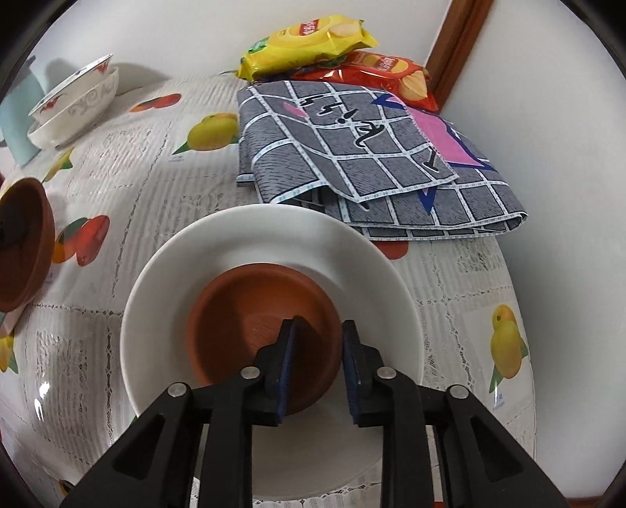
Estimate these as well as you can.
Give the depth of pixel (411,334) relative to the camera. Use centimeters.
Roughly 9.2 cm.

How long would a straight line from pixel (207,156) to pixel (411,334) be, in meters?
Roughly 0.218 m.

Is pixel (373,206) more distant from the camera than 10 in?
Nope.

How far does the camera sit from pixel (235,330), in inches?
Roughly 4.3 in.

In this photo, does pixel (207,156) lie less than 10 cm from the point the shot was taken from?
Nope.

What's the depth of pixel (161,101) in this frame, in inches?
Roughly 9.2 in.

